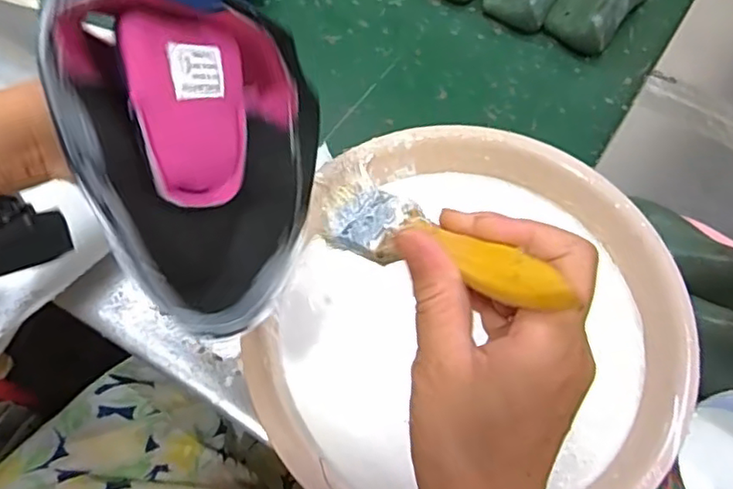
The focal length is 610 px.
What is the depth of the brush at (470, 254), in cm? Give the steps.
Edges: (340, 210), (578, 300)
True size parallel to the image plane ≈ 11.1 cm
Size in the image = √((578 − 340)² + (300 − 210)²) = 254 px
Distance = focal length × true size ÷ size in the image = 610 × 11.1 ÷ 254 = 26.7 cm
